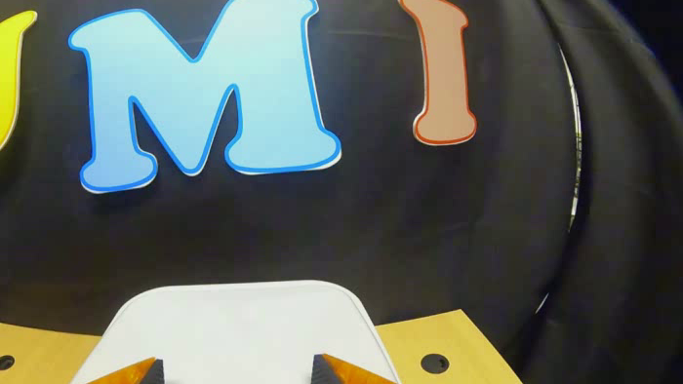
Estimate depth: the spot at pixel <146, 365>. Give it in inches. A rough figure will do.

4

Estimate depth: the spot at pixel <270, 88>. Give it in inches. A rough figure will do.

14

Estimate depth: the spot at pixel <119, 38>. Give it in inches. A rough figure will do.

11

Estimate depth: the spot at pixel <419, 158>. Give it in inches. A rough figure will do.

19

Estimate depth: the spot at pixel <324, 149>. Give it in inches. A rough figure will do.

16

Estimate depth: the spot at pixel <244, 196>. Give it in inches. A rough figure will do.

15

